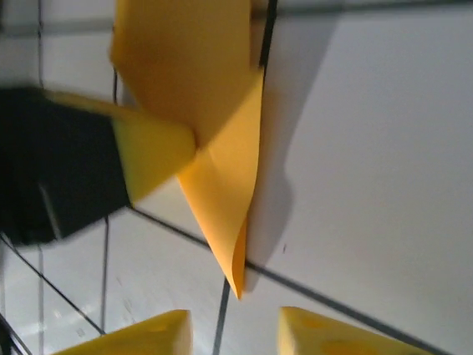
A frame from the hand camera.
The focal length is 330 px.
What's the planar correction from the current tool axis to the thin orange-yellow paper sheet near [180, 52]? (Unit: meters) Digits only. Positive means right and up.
[-0.023, 0.067]
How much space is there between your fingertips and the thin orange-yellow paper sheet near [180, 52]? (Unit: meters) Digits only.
0.122
